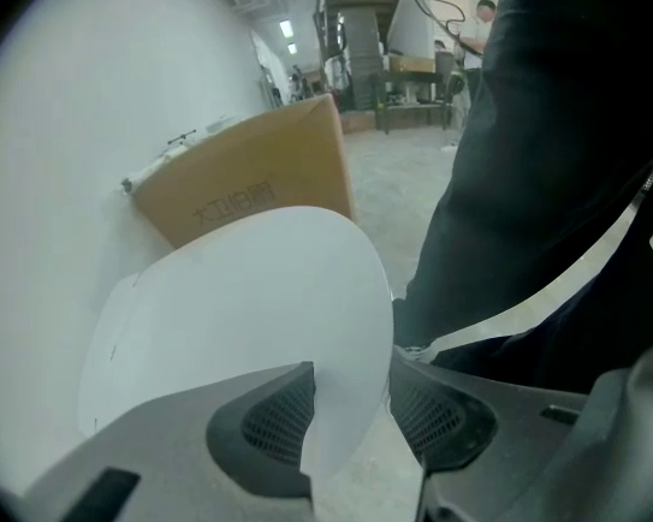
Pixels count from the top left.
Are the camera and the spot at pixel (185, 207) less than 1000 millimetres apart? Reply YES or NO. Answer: YES
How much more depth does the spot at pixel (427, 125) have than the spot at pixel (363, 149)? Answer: 408 millimetres
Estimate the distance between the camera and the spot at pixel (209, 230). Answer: 685 millimetres
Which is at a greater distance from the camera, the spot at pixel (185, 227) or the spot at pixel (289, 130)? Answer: the spot at pixel (185, 227)
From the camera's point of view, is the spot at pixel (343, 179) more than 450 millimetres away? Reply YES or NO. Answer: YES
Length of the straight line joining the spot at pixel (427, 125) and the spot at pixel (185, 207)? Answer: 3323 millimetres
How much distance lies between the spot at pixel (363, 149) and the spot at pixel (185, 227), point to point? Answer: 1912 millimetres
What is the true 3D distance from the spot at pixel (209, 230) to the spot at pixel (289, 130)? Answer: 488 millimetres
